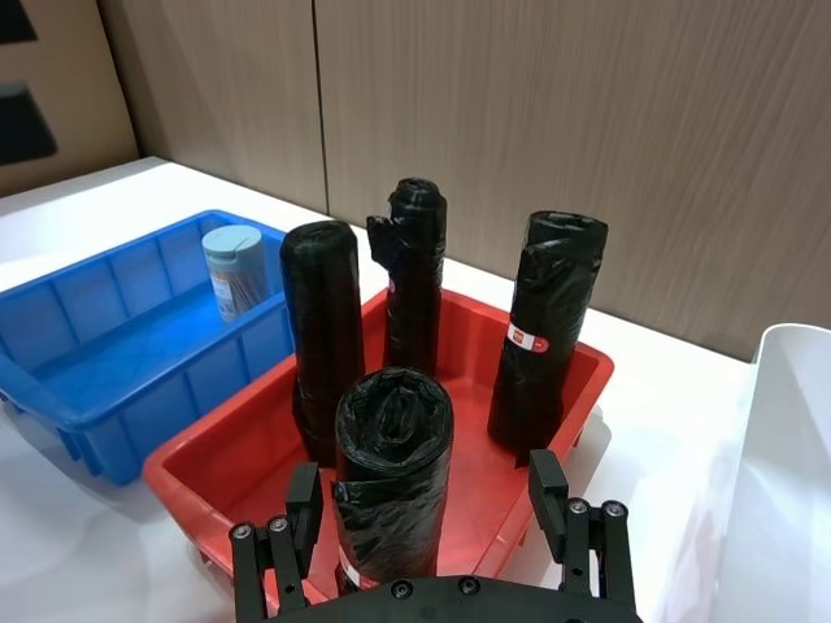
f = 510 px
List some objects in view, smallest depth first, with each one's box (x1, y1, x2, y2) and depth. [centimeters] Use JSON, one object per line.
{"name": "black plastic bag roll", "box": [332, 367, 453, 593], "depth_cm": 17.0}
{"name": "black plastic bag roll", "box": [280, 221, 365, 466], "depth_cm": 26.1}
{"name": "black plastic bag roll", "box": [488, 212, 608, 465], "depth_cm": 28.5}
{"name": "red plastic bin", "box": [144, 291, 613, 602], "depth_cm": 30.4}
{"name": "white plastic bin", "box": [710, 324, 831, 623], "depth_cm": 30.7}
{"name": "black plastic bag roll", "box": [367, 178, 447, 375], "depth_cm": 33.6}
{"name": "small cylindrical container", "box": [203, 225, 269, 322], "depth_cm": 41.6}
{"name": "blue plastic bin", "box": [0, 212, 293, 484], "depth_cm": 43.0}

